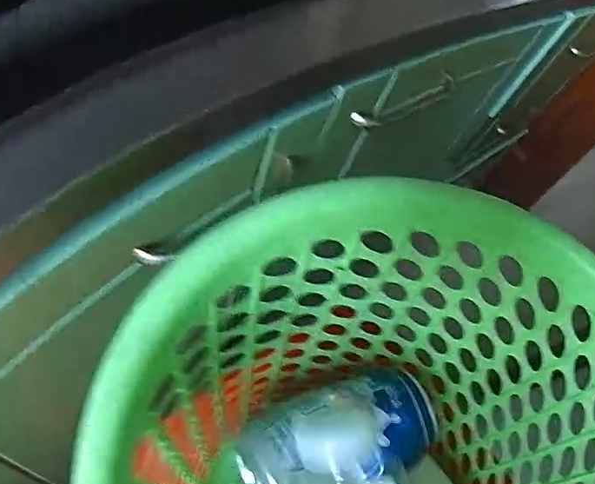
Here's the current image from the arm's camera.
Prompt: Tell me if the point at (201, 54) is nearer to the camera than 170mm. True or false?
Response: false

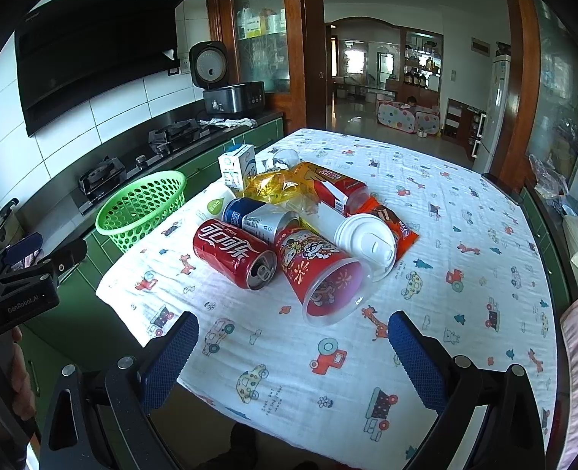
Prompt: Tell me if the point at (465, 164) is nearer to the camera than 1000mm. True or false?
Response: false

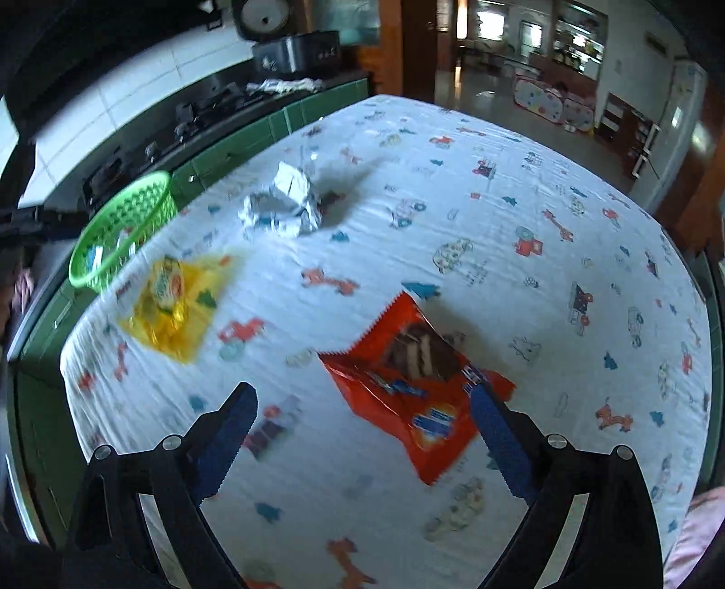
Prompt: Tell me if the point at (361, 475) is nearer to the camera than 300mm. True or false?
Response: true

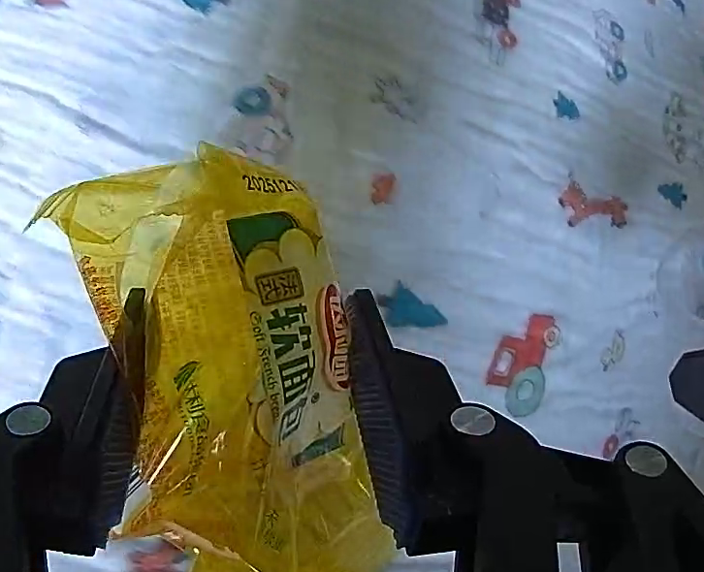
Prompt: Tell me if the point at (140, 202) is nearer to the camera than 200mm. True or false?
Response: true

